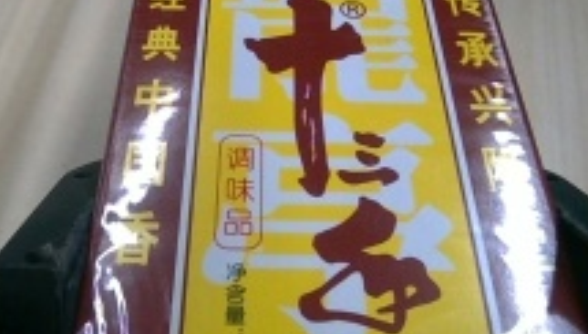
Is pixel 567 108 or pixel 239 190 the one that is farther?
pixel 567 108

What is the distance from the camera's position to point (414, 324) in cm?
6.4

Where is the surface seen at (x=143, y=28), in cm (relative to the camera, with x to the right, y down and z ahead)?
(-2.2, -2.0, 8.7)

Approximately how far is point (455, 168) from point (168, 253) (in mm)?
37

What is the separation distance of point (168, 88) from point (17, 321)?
0.04m

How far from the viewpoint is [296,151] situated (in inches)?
2.97

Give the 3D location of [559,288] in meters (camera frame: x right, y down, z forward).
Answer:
(0.030, 0.014, 0.069)

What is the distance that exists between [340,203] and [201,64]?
2.9 cm

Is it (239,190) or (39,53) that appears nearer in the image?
(239,190)

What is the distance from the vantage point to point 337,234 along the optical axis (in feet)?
0.23

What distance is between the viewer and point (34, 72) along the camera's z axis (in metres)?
0.18

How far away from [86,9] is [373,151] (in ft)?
0.49

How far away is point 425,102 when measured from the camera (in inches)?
3.20

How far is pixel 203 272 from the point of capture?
6.6cm

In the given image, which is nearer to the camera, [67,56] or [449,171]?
[449,171]

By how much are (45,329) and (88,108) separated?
12.0cm

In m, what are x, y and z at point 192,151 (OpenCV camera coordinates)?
(-0.013, -0.002, 0.075)

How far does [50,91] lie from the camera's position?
175 millimetres

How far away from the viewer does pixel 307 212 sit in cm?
7.0

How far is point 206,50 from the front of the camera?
0.09 metres
